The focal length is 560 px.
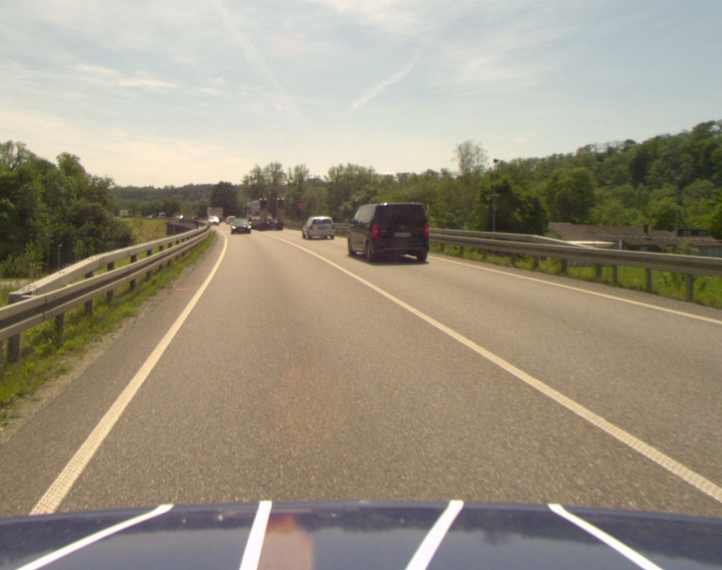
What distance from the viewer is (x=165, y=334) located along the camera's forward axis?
7.91 metres

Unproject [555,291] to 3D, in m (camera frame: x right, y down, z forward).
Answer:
(3.82, 0.07, 12.41)

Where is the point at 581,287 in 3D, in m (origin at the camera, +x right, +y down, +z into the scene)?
(4.58, -0.01, 13.19)

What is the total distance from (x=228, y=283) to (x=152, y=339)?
20.5 ft

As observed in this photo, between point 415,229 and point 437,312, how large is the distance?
22.3 feet

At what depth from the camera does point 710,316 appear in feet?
33.3

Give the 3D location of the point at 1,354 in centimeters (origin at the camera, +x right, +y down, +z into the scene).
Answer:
(-326, 65, 476)

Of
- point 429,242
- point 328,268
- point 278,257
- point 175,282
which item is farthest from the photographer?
point 278,257

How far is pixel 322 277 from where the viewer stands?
1512 cm

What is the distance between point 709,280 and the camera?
33.4ft

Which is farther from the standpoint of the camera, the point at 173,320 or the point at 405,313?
the point at 405,313

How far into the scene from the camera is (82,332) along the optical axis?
7893 millimetres

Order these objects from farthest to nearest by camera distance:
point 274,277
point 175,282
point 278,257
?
point 278,257 → point 274,277 → point 175,282

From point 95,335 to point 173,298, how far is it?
3.73 meters

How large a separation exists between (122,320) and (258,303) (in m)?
2.75

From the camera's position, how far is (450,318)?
931 cm

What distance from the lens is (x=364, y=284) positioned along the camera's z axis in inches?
530

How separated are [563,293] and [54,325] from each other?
377 inches

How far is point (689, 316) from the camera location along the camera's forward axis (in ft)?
31.9

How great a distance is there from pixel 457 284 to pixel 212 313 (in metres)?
6.03

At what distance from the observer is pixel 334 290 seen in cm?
1256

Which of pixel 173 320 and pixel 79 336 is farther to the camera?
pixel 173 320

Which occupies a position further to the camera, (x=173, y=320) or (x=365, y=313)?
(x=365, y=313)
